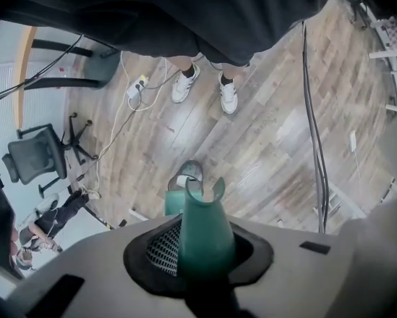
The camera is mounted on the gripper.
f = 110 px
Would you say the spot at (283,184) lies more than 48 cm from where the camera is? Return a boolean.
true
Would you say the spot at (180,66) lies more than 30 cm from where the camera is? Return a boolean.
true
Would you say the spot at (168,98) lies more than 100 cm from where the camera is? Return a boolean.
false
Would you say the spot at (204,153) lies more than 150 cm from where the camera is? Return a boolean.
false
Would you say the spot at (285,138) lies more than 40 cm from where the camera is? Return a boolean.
true
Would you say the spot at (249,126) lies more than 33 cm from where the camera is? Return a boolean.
true
